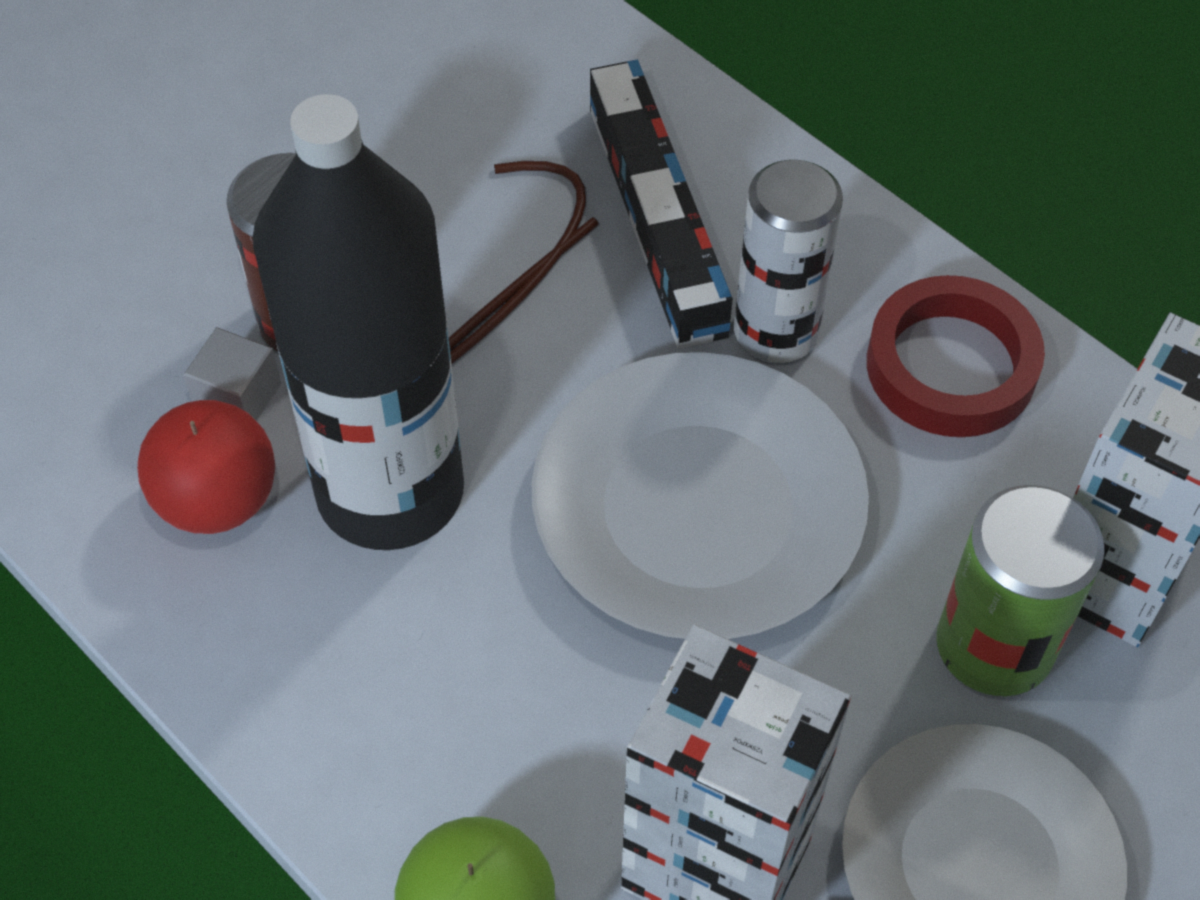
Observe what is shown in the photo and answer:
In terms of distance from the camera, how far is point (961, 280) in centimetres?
112.5

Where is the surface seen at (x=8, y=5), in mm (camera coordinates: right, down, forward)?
(-418, -314, 1284)

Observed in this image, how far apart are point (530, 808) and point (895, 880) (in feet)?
0.634

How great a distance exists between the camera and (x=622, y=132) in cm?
116.6

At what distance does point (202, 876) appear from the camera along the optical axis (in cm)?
184.5

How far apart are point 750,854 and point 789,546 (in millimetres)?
264

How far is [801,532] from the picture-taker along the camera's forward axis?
1047 millimetres

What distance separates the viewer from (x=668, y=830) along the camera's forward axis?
2.758 feet

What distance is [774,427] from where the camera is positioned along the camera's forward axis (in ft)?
3.552

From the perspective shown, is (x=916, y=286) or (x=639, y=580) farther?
(x=916, y=286)

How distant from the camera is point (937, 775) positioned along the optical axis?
96.4 cm

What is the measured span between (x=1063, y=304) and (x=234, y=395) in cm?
142.6

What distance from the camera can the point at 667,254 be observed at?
1.113 m

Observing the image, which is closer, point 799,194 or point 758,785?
point 758,785

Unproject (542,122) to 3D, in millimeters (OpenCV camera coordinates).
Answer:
(-39, -221, 1227)

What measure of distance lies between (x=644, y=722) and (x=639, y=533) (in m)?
0.268

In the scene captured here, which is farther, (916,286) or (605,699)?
(916,286)
